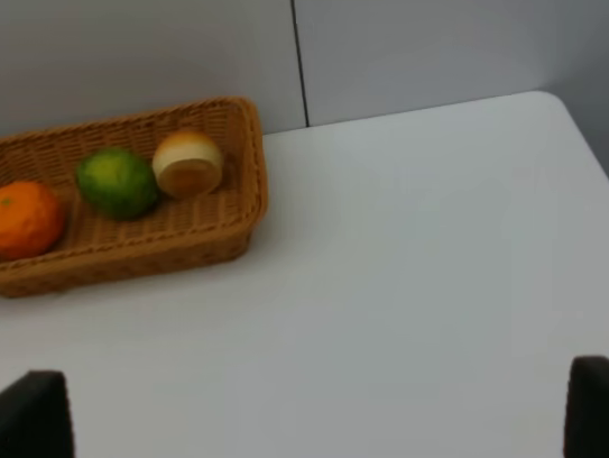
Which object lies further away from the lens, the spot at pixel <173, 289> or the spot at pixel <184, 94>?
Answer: spot at pixel <184, 94>
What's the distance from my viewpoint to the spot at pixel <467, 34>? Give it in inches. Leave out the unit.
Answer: 26.9
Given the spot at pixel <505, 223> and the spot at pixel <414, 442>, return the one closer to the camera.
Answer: spot at pixel <414, 442>
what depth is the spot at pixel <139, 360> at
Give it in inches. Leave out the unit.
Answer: 22.0
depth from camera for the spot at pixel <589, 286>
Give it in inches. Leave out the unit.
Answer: 21.7
